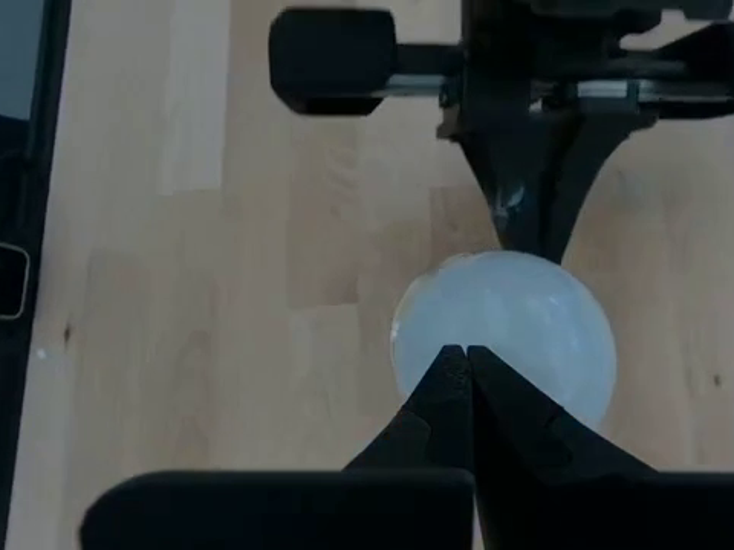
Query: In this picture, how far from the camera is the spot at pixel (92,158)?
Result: roughly 34.3 centimeters
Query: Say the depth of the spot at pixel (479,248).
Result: roughly 27.8 centimeters
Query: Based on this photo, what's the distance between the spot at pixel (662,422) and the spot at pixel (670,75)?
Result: roughly 17.1 centimeters
